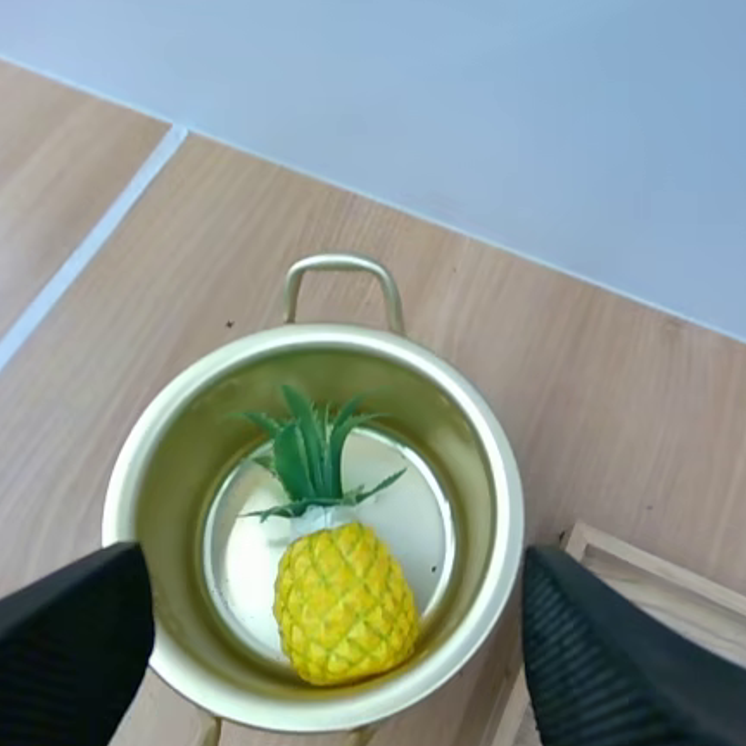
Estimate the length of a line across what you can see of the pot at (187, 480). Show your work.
Real size ≈ 16.4 cm
Edge pixels: (163, 676), (469, 383)
Size in the image = √((469 − 163)² + (676 − 383)²) = 424 px
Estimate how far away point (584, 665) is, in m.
0.086
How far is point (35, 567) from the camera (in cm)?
32.8
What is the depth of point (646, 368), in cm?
38.4
